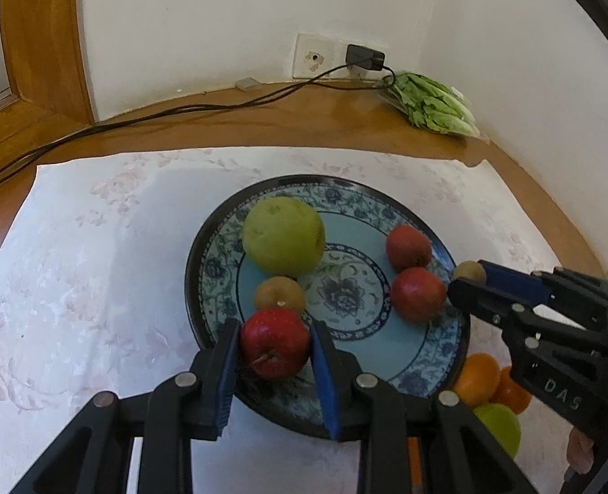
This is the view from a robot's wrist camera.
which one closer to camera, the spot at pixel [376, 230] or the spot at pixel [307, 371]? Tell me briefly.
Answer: The spot at pixel [307, 371] is nearer the lens.
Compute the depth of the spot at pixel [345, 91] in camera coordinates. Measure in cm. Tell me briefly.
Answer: Roughly 44 centimeters.
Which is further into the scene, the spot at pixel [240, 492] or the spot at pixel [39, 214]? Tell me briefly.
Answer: Probably the spot at pixel [39, 214].
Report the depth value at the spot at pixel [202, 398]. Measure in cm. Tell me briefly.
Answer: 7 centimeters or so.
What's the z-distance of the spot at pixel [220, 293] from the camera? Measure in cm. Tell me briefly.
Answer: 14 centimeters, roughly.
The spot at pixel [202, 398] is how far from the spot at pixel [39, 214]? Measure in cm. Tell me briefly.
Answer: Looks like 22 centimeters.
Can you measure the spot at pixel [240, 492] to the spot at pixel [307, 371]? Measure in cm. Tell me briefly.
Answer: Around 7 centimeters.
